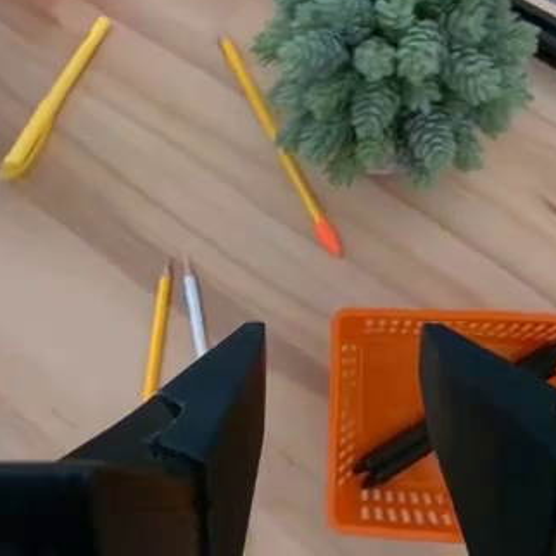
- tip-to-potted plant offset: Right: 3.5 cm, up: 5.5 cm, forward: 17.5 cm
- the white pencil at x=190, y=277 depth along approach from the fingertips: 24.0 cm
- fingertips → the yellow pencil at x=325, y=230: 25.1 cm
- the orange bin at x=401, y=510 alignment move from the gripper's centerline: Right: 4.6 cm, down: 18.3 cm
- the white pencil at x=190, y=277 lateral position vs fingertips: Left: 7.9 cm
- the orange bin at x=401, y=510 forward distance from tips along the tool axis: 13.7 cm
